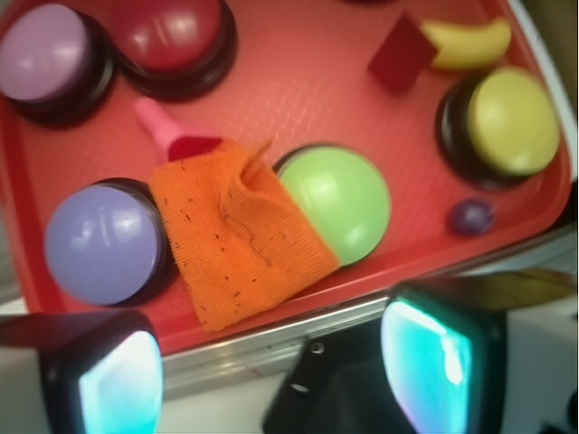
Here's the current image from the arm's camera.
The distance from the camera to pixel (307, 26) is 9.0 in.
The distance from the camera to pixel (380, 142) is 8.9 in.
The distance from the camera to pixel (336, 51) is 9.0 in.
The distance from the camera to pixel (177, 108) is 8.9 in.
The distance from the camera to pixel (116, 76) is 8.9 in.
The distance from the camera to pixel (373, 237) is 7.4 in.
